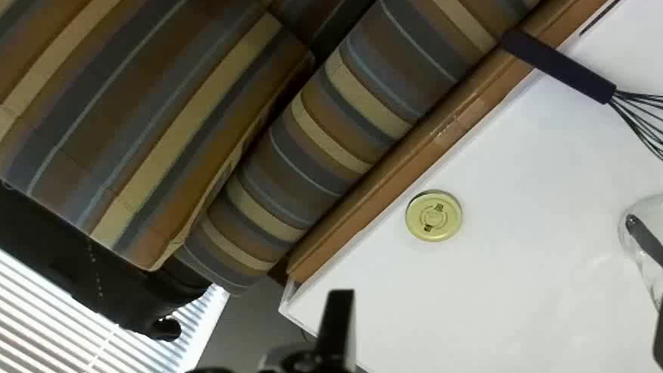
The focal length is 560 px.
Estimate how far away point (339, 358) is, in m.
0.121
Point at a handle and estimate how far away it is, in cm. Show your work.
Position in the image: (517, 42)
Endpoints: (504, 35), (611, 95)
Apparent span = √((611 - 504)² + (95 - 35)²) = 123 px
True span ≈ 12.4 cm
Depth = focal length · true span / apparent span = 560 · 12.4 / 123 = 56.5 cm
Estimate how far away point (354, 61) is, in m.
0.629
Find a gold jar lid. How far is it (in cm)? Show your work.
Position in the image: (433, 213)
Endpoints: (406, 216), (461, 216)
Apparent span = 461 - 406 = 55 px
True span ≈ 6.5 cm
Depth = focal length · true span / apparent span = 560 · 6.5 / 55 = 66.2 cm
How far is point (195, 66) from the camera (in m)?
0.646
